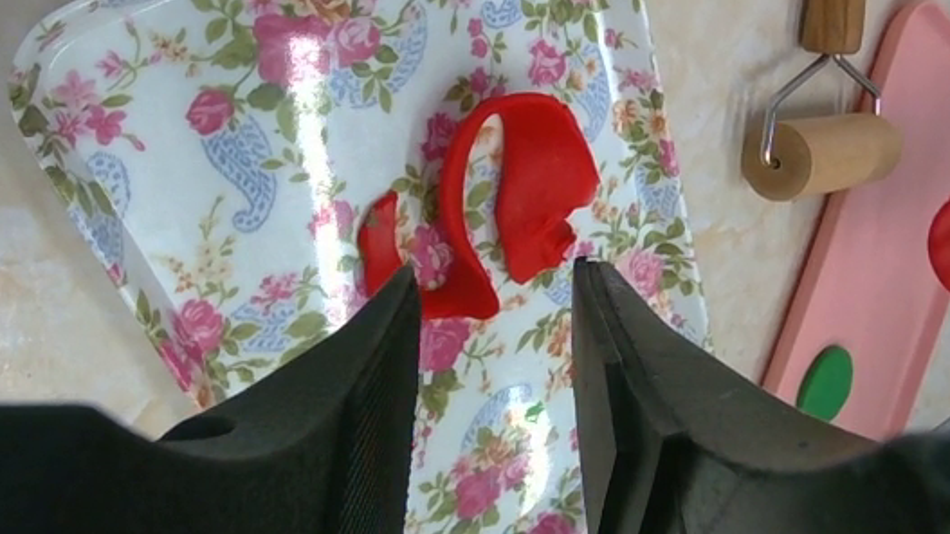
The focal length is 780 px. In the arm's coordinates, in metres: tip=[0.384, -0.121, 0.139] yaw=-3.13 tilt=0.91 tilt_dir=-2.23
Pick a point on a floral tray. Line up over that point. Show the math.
Floral tray: pixel (247, 91)
Spot straight below the gripper: (262, 180)
Offset right in the image ~ -0.004 m
Offset up in the image ~ 0.028 m
Image right, in the arm's axes = (cos(yaw), sin(yaw)) = (cos(-3.13), sin(-3.13)) = (-1.000, -0.012)
Image up, in the arm's axes = (-sin(yaw), cos(yaw)) = (0.012, -1.000)
Move = offset right * image right + offset up * image up = -0.004 * (-1.000, -0.012) + 0.028 * (0.012, -1.000) = (0.004, -0.028) m
Goal = tip + move = (0.384, -0.121) + (0.004, -0.028) = (0.388, -0.149) m
Distance to move = sqrt(0.004**2 + (-0.028)**2) = 0.028 m
Already lined up (within 0.02 m)? 0.028 >= 0.02, so no
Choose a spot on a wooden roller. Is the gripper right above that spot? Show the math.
Wooden roller: pixel (835, 152)
Spot straight below the gripper: (262, 180)
Offset right in the image ~ 0.278 m
Offset up in the image ~ -0.014 m (measured in the arm's xy plane; from this camera angle, the point appears above the landing spot)
Image right, in the arm's axes = (cos(yaw), sin(yaw)) = (cos(-3.13), sin(-3.13)) = (-1.000, -0.012)
Image up, in the arm's axes = (-sin(yaw), cos(yaw)) = (0.012, -1.000)
Move = offset right * image right + offset up * image up = 0.278 * (-1.000, -0.012) + (-0.014) * (0.012, -1.000) = (-0.278, 0.011) m
Goal = tip + move = (0.384, -0.121) + (-0.278, 0.011) = (0.106, -0.110) m
Distance to move = sqrt((-0.278)**2 + 0.011**2) = 0.278 m
Lined up (within 0.02 m)? 0.278 >= 0.02, so no
